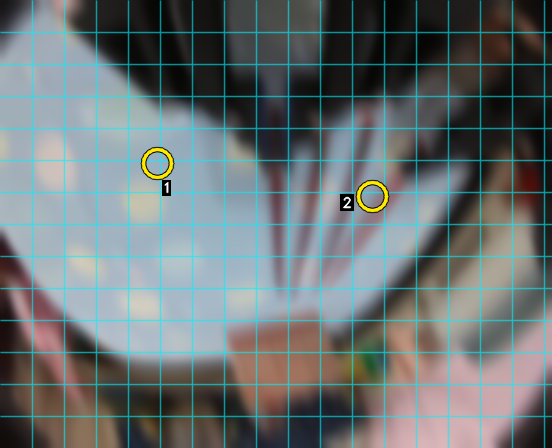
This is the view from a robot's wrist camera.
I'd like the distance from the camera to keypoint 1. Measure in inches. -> 4.9
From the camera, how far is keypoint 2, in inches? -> 8.4
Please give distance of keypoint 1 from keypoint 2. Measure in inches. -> 8.0
